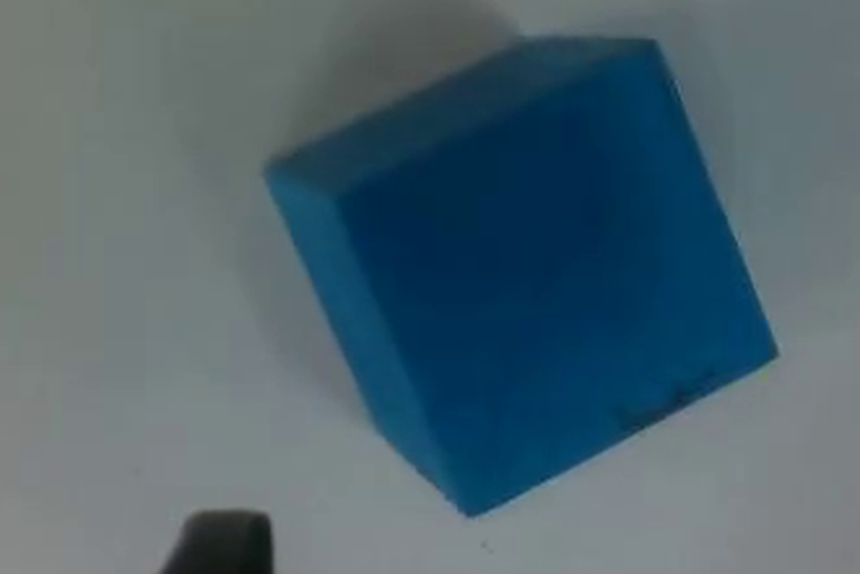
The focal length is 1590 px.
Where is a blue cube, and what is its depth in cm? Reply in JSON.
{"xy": [523, 258], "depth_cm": 21.2}
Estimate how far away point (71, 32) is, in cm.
24.4
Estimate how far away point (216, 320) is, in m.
0.252
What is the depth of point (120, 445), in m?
0.250
